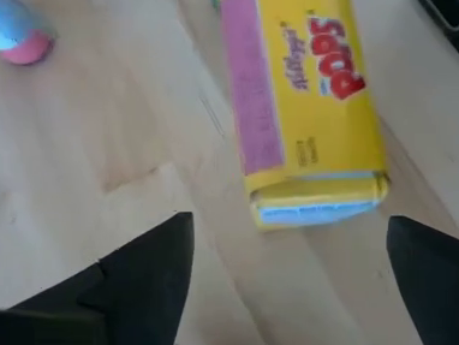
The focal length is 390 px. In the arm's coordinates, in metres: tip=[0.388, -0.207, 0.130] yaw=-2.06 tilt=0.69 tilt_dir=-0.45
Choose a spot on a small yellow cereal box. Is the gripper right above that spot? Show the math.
Small yellow cereal box: at (310, 147)
Where the gripper would land: (284, 265)
Error right in the picture ≈ 0.004 m
Error up in the picture ≈ 0.019 m
Picture right, in the arm's axes = (cos(yaw), sin(yaw)) = (cos(-2.06), sin(-2.06)) = (-0.470, -0.883)
Picture up, in the arm's axes = (-sin(yaw), cos(yaw)) = (0.883, -0.470)
Move = error right * picture right + error up * picture up = 0.004 * (-0.470, -0.883) + 0.019 * (0.883, -0.470) = (0.015, -0.012) m
Target = tip + move = (0.388, -0.207) + (0.015, -0.012) = (0.403, -0.219) m
Length of the move = sqrt(0.015^2 + (-0.012)^2) = 0.019 m
Lined up (within 0.02 m)? 0.019 < 0.02, so yes
